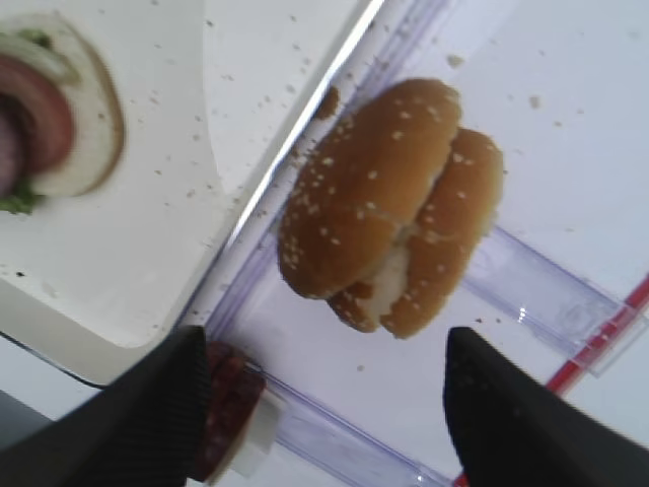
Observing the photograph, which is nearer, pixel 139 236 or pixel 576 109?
pixel 576 109

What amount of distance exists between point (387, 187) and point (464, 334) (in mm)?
50

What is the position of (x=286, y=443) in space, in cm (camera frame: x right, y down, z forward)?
(-2.3, 12.3, 28.5)

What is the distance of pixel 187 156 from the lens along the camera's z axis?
0.243 m

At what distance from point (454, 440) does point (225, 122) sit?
17.7cm

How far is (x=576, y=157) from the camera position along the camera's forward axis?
226 mm

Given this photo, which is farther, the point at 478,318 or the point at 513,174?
the point at 478,318

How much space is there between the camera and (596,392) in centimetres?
25.7

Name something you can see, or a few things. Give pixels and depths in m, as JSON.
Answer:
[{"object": "bun halves", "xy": [390, 208], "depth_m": 0.144}]

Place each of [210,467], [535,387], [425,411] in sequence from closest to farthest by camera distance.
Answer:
[535,387], [210,467], [425,411]

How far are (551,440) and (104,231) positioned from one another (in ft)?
0.786

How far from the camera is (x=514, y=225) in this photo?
9.35 inches

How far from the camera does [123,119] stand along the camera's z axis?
241 mm

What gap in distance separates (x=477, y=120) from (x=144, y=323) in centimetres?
20.1

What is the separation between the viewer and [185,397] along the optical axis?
103 mm

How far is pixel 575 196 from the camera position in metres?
0.231

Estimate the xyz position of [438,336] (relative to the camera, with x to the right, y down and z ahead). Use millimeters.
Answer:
(58, 56, 257)

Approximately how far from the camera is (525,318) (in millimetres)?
250
